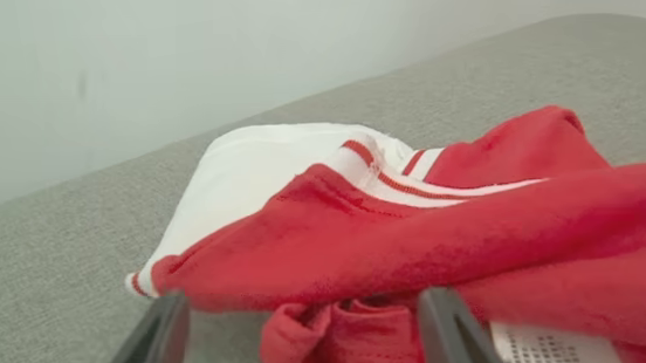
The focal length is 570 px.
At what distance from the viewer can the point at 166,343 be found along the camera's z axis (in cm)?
8.9

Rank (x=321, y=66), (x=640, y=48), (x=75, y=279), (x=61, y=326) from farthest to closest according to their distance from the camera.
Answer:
(x=321, y=66) → (x=640, y=48) → (x=75, y=279) → (x=61, y=326)

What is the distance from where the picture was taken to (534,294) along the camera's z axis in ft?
0.498

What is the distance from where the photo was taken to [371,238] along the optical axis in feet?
0.533

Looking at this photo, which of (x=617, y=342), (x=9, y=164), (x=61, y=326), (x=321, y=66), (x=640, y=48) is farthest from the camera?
(x=321, y=66)

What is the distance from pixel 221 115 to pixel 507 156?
34.4cm

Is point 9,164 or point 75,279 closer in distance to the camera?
point 75,279

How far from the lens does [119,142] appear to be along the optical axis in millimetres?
486

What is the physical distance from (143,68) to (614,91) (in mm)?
352

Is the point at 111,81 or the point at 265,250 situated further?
the point at 111,81

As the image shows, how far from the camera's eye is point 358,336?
15.1cm

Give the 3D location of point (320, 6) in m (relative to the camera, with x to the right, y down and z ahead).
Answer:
(-0.002, -0.159, 0.562)

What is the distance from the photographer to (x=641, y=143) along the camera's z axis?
0.327 metres

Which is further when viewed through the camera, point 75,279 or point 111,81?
point 111,81

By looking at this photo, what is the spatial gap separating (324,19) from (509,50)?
0.581 ft

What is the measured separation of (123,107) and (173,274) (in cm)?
35.0

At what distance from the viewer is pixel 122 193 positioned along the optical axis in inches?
11.00

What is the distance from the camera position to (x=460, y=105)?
0.381m

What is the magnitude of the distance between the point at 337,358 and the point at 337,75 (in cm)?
47.8

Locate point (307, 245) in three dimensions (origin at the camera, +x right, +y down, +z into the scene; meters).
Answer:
(-0.004, 0.019, 0.165)

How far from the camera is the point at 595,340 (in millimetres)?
156

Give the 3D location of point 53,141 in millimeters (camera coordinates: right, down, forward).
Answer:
(-213, -32, 451)

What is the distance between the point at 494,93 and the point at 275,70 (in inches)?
9.00
